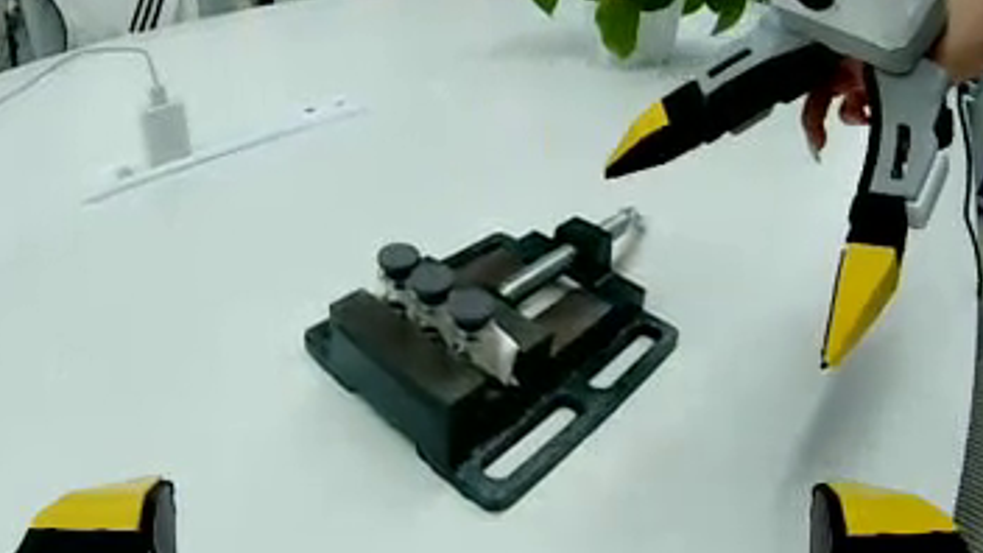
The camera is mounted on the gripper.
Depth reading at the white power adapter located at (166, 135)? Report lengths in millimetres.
436mm.
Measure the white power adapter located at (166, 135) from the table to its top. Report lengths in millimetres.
56mm.
